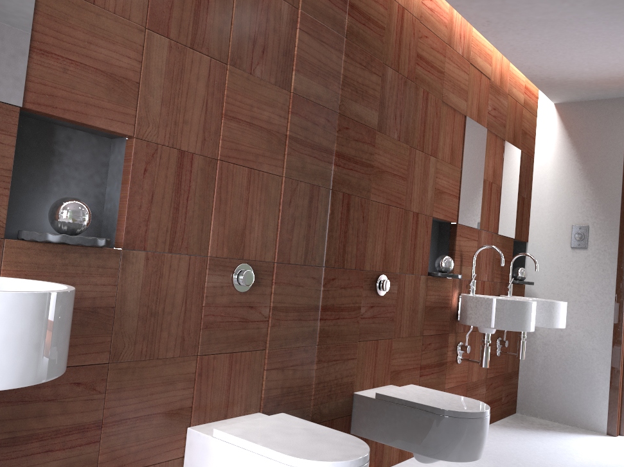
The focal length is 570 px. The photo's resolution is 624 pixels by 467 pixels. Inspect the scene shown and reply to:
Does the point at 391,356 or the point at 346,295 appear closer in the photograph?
the point at 391,356

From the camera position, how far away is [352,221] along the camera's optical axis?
2.25 m

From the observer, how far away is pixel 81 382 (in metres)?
1.52

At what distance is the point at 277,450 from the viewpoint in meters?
1.58

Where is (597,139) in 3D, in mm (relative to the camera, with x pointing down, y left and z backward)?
(-284, -862, -1718)

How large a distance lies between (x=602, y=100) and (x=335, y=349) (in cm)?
127

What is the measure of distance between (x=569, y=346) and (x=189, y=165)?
1.28 meters

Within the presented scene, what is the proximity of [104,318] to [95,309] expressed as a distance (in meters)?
0.04

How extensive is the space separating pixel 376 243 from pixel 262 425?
0.79 metres

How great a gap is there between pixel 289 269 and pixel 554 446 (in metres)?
1.04

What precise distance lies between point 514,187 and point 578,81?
1.22 ft

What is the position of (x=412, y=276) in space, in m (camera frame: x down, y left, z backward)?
(0.15, -0.36, -2.06)

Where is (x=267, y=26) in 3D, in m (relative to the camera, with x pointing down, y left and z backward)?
(-0.73, 0.16, -2.01)

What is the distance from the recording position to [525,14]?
1.90 m

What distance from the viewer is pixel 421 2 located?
7.05ft

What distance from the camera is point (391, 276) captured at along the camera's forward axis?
2115mm

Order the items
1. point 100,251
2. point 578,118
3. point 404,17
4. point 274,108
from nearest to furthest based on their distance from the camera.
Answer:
point 100,251 → point 578,118 → point 274,108 → point 404,17

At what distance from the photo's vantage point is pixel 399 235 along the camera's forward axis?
211 cm

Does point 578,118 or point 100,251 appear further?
point 578,118

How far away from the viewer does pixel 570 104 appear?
178 cm

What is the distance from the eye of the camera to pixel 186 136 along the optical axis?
175cm

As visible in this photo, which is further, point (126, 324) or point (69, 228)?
point (126, 324)

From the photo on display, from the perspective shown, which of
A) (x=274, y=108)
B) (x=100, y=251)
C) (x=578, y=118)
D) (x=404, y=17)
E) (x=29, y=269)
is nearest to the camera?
(x=29, y=269)
